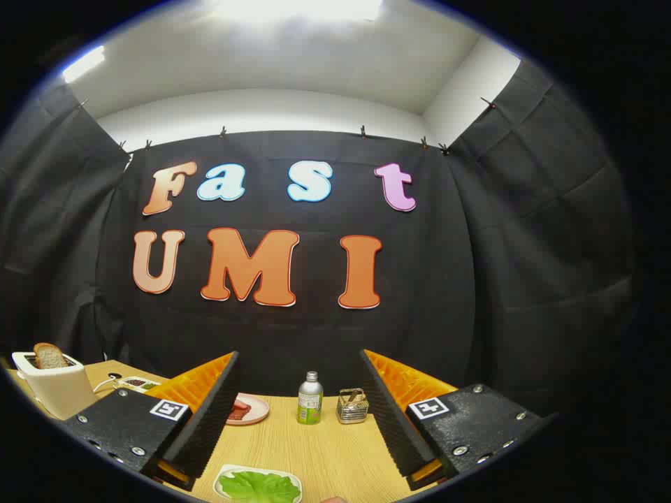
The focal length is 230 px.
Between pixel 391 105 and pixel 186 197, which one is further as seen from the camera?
pixel 391 105

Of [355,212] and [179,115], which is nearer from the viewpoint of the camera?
[355,212]

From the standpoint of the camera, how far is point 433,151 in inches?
53.07

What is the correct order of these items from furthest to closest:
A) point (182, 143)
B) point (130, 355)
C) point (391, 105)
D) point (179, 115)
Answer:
point (391, 105) > point (179, 115) > point (182, 143) > point (130, 355)

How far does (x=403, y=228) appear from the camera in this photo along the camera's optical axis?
3.329ft

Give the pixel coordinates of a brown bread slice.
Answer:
(49, 356)

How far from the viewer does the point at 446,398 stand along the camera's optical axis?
6.7 centimetres

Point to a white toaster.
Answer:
(55, 388)

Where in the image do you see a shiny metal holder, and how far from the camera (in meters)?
[352,407], 0.433 meters

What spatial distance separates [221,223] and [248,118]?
144.6 centimetres

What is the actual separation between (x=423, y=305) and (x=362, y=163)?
887 mm

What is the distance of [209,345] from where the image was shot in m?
0.696

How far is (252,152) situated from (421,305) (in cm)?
119.3

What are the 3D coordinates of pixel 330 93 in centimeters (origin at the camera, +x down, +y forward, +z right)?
(-211.6, 207.3, 4.1)

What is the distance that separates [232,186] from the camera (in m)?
0.961

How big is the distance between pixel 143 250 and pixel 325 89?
8.634 feet

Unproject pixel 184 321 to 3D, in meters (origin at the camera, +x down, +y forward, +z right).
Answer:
(0.313, 0.717, -0.581)

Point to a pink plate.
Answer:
[249,409]

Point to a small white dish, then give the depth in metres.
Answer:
(140, 383), 0.393 metres

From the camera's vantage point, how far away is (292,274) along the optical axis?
82.3 cm

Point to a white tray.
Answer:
[230,475]

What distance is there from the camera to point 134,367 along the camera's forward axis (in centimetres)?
63.5

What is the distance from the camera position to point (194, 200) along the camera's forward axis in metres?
0.915
